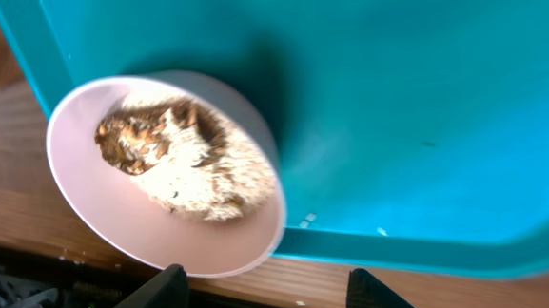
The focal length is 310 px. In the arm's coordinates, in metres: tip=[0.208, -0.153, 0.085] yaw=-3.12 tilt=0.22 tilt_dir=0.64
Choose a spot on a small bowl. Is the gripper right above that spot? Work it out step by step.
Small bowl: pixel (217, 248)
Going straight down, the gripper lands at: (297, 143)
Offset right in the picture ≈ -0.041 m
Offset up in the picture ≈ -0.062 m
Picture right, in the arm's axes = (cos(yaw), sin(yaw)) = (cos(-3.12), sin(-3.12)) = (-1.000, -0.022)
Picture up, in the arm's axes = (-sin(yaw), cos(yaw)) = (0.022, -1.000)
Move = offset right × picture right + offset up × picture up = -0.041 × (-1.000, -0.022) + (-0.062) × (0.022, -1.000) = (0.040, 0.063) m
New position = tip + move = (0.208, -0.153) + (0.040, 0.063) = (0.248, -0.090) m
Length of the move = √(0.040² + 0.063²) = 0.075 m
Lined up (within 0.02 m)? 0.075 ≥ 0.02, so no
